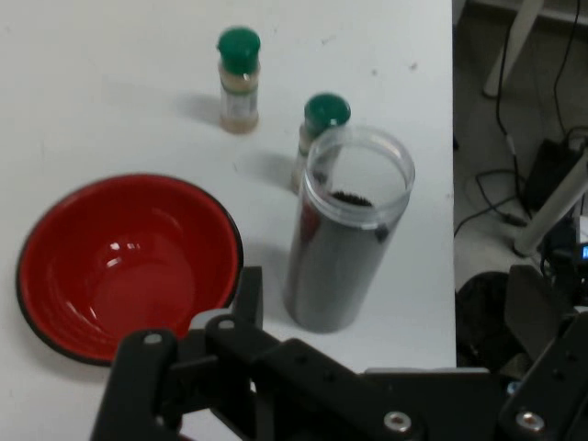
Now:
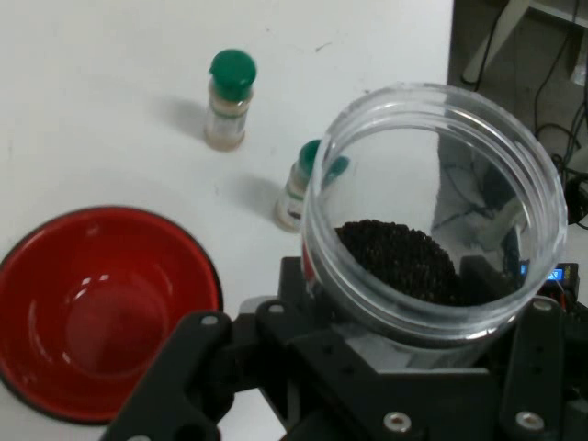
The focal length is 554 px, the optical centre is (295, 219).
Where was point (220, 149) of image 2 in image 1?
[237, 132]
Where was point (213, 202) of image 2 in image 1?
[232, 179]
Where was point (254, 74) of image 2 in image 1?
[258, 45]
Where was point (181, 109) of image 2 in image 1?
[198, 102]
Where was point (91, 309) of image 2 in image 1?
[121, 277]
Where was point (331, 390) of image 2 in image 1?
on the gripper
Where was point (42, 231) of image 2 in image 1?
[70, 197]
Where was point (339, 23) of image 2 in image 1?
[342, 18]
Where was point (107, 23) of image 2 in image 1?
[126, 37]
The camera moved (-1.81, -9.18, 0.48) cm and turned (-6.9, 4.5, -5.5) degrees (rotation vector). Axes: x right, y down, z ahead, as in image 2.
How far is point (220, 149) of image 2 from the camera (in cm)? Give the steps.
Match in image 1: (237, 132)
Lens distortion: small
Corrected for the turn = (237, 132) rotated by (6.9, -4.5, 5.5) degrees = (203, 53)
Parallax in y = 53 - 149 = -96 px
Pixels from centre = 53 - 219 = -166 px
Depth = (focal length × move down - pixels from centre × move ahead) / parallax = (554 × (-9.18) - (-166) × 0.48) / (-96) = (-5085.72 - (-79.68)) / (-96) = -5006.04 / (-96) = 52.1 cm
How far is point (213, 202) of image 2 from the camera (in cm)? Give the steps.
Match in image 1: (232, 179)
Lens distortion: small
Corrected for the turn = (232, 179) rotated by (6.9, -4.5, 5.5) degrees = (194, 102)
Parallax in y = 102 - 202 = -100 px
Pixels from centre = 102 - 219 = -117 px
Depth = (focal length × move down - pixels from centre × move ahead) / parallax = (554 × (-9.18) - (-117) × 0.48) / (-100) = (-5085.72 - (-56.16)) / (-100) = -5029.56 / (-100) = 50.3 cm
